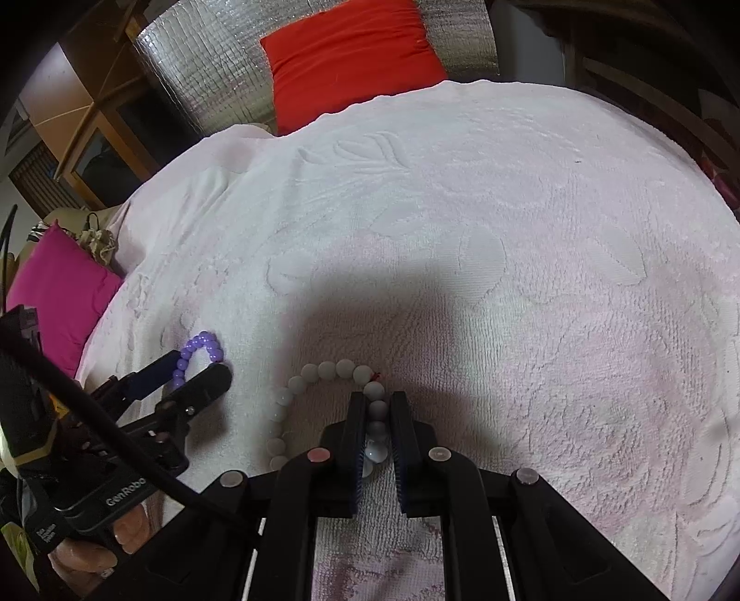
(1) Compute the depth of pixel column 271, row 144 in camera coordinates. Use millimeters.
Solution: Maybe 421 mm.
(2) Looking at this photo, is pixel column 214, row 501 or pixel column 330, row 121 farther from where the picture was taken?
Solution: Probably pixel column 330, row 121.
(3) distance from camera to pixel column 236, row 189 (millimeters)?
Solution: About 348 mm.
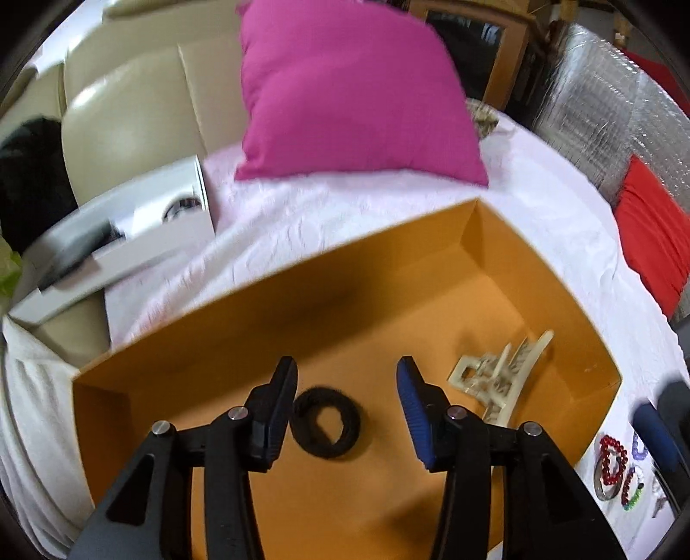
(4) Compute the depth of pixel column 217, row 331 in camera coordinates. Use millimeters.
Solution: Maybe 167 mm.
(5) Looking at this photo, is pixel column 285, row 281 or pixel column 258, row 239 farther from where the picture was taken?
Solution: Probably pixel column 258, row 239.
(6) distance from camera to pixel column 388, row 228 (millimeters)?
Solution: About 174 mm.
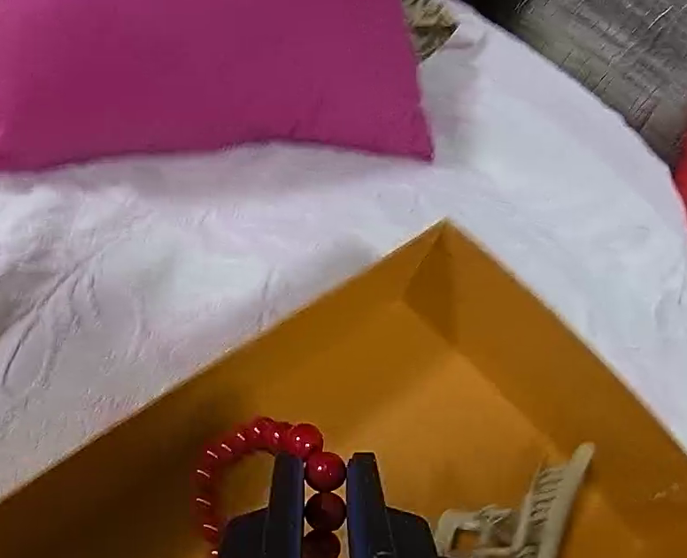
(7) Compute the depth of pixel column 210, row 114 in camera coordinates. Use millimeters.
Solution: Maybe 320 mm.
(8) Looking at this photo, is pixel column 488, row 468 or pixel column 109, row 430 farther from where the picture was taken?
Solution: Probably pixel column 488, row 468.
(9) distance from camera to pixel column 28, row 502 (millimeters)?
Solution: About 127 mm.
